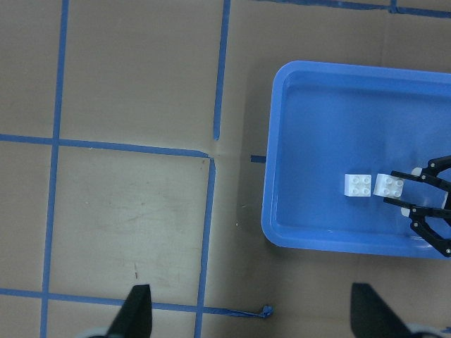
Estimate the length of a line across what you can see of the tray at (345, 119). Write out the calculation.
Physical size ~ 26.5 cm
Opposite edges: (351, 251), (365, 66)
Size in pixels = sqrt((365 - 351)**2 + (251 - 66)**2) = 186 px
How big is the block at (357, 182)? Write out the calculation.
Physical size ~ 3.2 cm
Opposite edges: (357, 174), (357, 196)
Size in pixels = 196 - 174 = 22 px
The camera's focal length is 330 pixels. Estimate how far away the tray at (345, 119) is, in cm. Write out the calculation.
Depth = focal length * physical size / size in pixels = 330 * 26.5 / 186 = 47.0 cm
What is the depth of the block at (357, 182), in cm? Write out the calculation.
Depth = focal length * physical size / size in pixels = 330 * 3.2 / 22 = 48.0 cm
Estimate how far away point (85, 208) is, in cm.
50.4
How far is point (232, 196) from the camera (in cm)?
50.0
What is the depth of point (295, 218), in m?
0.499
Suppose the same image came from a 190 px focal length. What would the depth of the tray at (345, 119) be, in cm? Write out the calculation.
Depth = focal length * physical size / size in pixels = 190 * 26.5 / 186 = 27.1 cm
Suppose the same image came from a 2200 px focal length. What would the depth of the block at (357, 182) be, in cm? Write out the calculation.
Depth = focal length * physical size / size in pixels = 2200 * 3.2 / 22 = 320.0 cm
